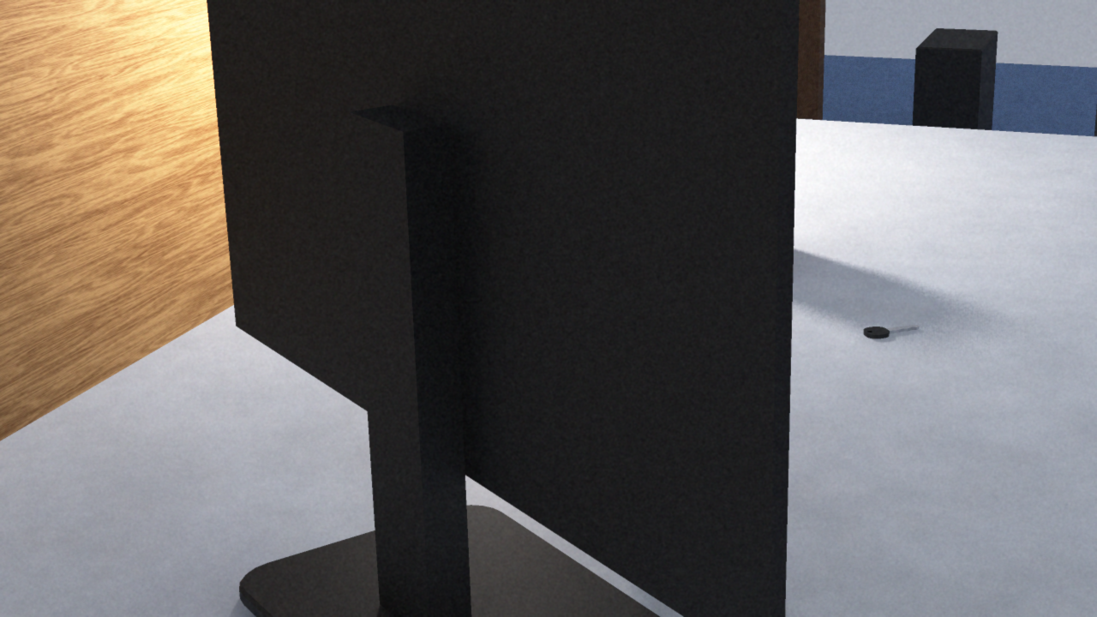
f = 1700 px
Prompt: What is the depth value of the surface at (376,446)?
Response: In camera coordinates, the surface at (376,446) has a depth of 0.880 meters.

Prompt: i need the depth for the key near (886,332)
Response: The estimated depth of the key near (886,332) from the camera is 1.320 meters.

Prompt: Estimate the camera's range to the surface at (657,559).
Response: The distance from the camera to the surface at (657,559) is 0.727 meters.

